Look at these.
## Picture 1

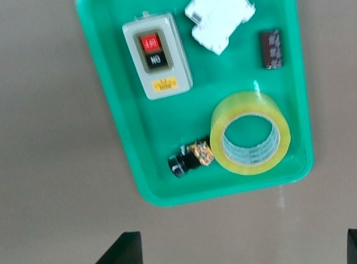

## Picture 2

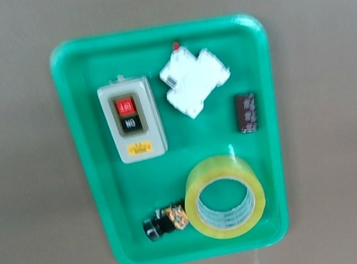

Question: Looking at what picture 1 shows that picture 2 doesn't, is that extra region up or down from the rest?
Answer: down

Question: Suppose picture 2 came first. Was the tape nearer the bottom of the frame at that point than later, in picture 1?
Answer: yes

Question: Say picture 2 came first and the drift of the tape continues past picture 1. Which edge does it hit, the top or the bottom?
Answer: the top

